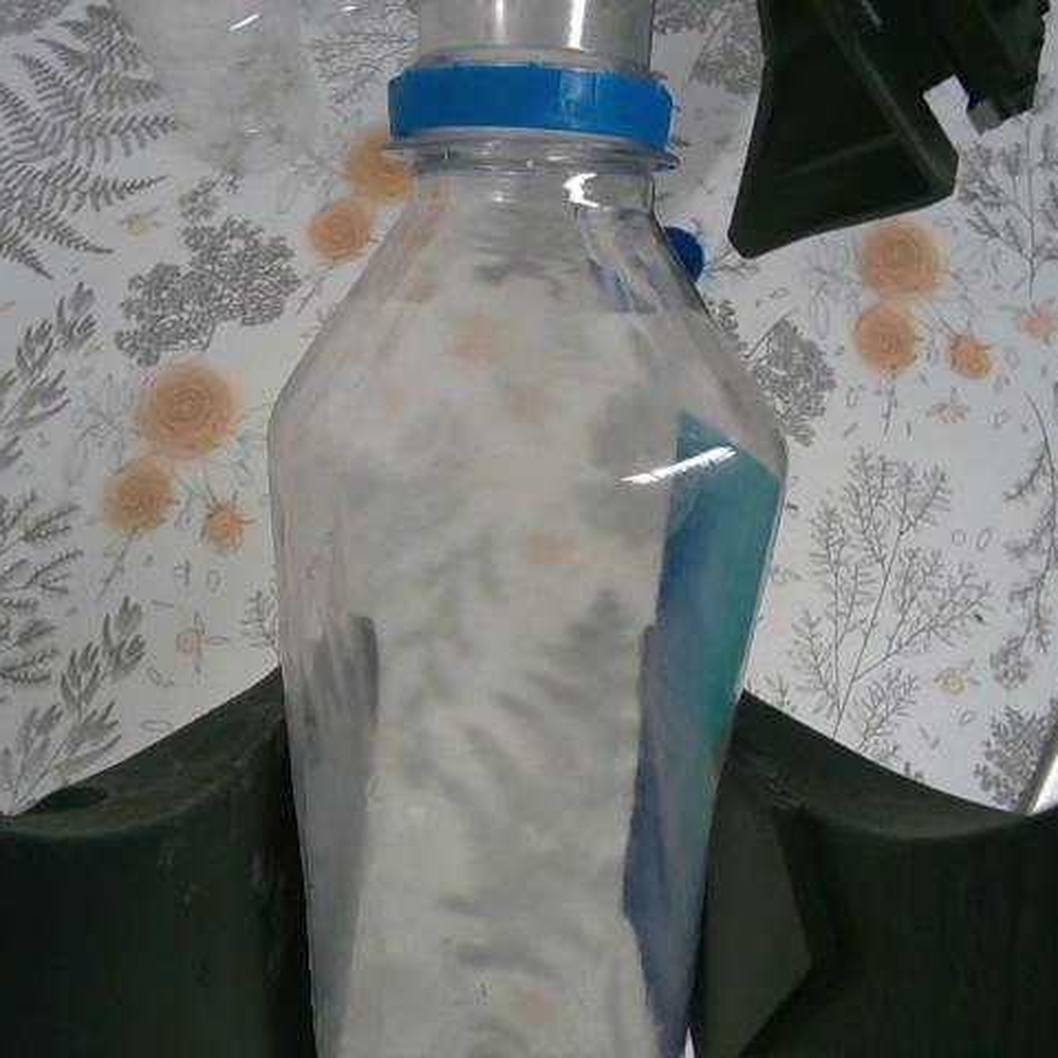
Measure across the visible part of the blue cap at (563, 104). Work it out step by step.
Real span ~ 2.8 cm
Endpoints: (390, 98), (670, 109)
Span in the image = sqrt((670 - 390)**2 + (109 - 98)**2) = 280 px
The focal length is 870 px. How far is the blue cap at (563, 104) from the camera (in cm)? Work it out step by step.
Depth = focal length * real span / span in the image = 870 * 2.8 / 280 = 8.7 cm
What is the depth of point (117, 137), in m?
0.394
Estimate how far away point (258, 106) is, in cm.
40.0
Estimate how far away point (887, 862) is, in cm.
4.5
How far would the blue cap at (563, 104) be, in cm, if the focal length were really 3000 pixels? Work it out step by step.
Depth = focal length * real span / span in the image = 3000 * 2.8 / 280 = 30.0 cm
